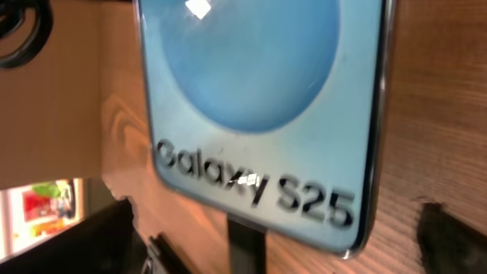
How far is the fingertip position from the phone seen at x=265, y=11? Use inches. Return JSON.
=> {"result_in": 2.5}
